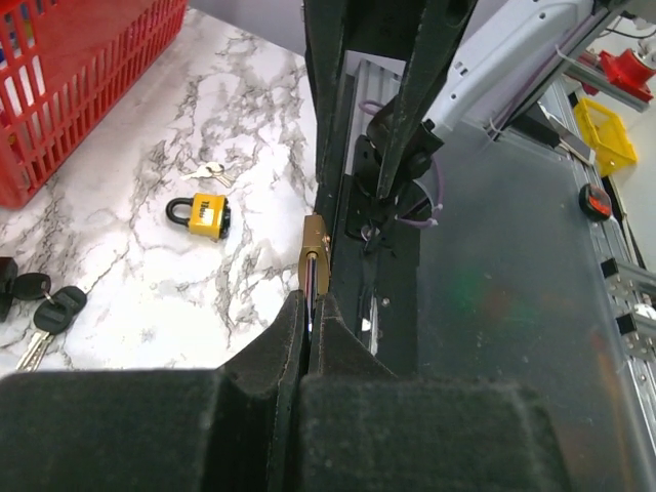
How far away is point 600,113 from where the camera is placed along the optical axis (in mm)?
2714

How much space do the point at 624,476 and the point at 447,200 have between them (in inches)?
17.36

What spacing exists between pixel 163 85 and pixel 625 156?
9.424 feet

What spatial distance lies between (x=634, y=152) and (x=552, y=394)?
268.2cm

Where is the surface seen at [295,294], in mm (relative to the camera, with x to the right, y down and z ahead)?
(-12, 15, 140)

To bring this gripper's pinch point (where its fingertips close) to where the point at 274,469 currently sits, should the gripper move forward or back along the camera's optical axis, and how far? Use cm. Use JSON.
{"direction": "back", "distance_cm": 8.4}

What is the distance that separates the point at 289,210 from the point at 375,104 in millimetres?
307

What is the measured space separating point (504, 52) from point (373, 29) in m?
0.289

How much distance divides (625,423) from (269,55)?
778 millimetres

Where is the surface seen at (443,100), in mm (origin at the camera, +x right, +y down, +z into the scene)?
(126, -168, 448)

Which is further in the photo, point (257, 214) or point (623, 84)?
point (623, 84)

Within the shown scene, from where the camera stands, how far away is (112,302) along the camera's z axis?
0.388 m

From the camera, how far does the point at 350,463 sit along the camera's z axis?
30 mm

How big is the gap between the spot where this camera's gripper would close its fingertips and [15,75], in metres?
0.299

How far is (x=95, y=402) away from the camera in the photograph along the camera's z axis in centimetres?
3.3

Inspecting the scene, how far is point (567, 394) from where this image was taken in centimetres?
54.6

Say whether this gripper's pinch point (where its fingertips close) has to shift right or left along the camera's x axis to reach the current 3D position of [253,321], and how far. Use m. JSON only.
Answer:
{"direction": "left", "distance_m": 0.077}

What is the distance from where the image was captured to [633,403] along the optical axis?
58.5 centimetres

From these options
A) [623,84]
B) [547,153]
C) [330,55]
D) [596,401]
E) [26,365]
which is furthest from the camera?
[623,84]

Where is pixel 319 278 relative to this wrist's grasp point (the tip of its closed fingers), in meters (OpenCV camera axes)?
(0.002, -0.008, 0.009)

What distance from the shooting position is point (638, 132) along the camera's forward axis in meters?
2.527

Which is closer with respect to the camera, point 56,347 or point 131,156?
point 56,347

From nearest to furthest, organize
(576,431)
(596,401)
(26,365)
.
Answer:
(26,365) < (576,431) < (596,401)

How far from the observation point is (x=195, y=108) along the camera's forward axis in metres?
0.550

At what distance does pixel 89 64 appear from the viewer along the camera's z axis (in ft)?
1.256

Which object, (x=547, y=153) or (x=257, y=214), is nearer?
(x=257, y=214)

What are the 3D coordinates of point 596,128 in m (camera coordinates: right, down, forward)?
(1.820, -0.839, 2.724)
